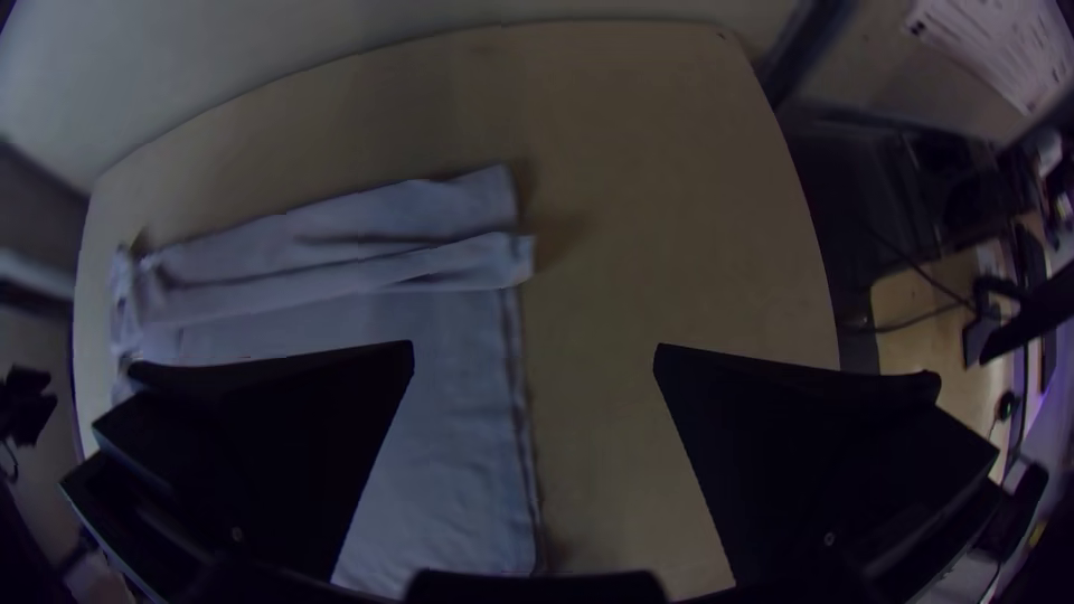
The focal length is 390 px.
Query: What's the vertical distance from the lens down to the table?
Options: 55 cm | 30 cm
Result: 30 cm
